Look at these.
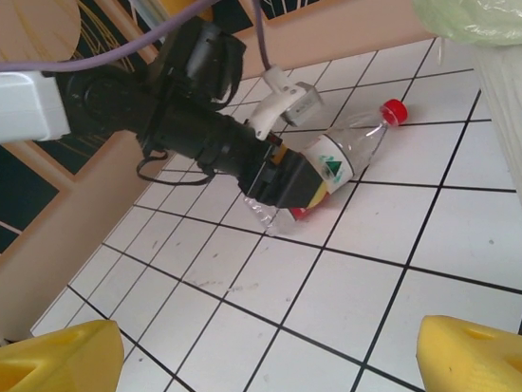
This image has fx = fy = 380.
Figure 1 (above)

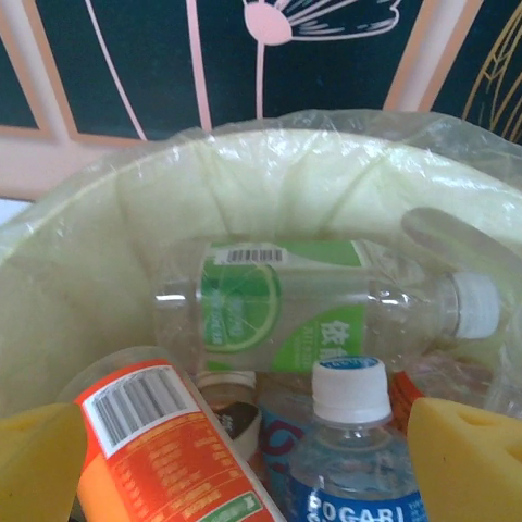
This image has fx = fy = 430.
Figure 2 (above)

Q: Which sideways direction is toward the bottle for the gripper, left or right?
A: Right
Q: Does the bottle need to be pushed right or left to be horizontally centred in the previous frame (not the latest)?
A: Left
